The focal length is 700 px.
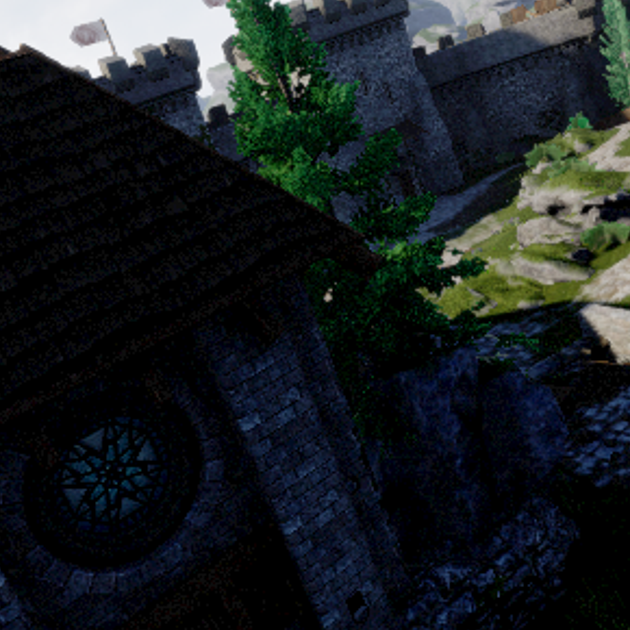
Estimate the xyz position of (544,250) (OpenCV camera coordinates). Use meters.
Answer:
(8.82, -2.45, 27.21)

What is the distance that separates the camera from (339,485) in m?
8.76

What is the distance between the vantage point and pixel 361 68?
54.6 meters

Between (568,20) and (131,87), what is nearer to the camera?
(131,87)

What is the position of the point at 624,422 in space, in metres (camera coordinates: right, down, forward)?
(5.84, 2.04, 13.26)

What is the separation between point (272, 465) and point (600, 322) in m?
11.0

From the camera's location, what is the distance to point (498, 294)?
86.4ft

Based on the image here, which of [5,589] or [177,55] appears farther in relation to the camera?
[177,55]

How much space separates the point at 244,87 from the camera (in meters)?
11.1

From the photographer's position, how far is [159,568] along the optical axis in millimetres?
7755

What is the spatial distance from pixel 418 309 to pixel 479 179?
165 feet

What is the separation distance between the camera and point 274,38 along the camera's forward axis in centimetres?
1132

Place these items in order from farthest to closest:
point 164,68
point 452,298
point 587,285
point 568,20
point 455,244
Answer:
1. point 568,20
2. point 164,68
3. point 455,244
4. point 452,298
5. point 587,285

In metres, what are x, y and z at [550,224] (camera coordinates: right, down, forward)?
(9.64, -3.67, 28.94)

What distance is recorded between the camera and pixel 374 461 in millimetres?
11356

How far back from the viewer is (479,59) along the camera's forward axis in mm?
60797

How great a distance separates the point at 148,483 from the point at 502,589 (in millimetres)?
5677

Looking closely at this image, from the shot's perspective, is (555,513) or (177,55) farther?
(177,55)

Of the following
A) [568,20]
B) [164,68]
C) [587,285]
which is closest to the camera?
[587,285]

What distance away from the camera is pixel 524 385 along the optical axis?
10.8 metres

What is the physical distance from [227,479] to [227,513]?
43cm

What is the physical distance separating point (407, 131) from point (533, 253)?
106ft

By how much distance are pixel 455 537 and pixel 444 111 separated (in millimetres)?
56645
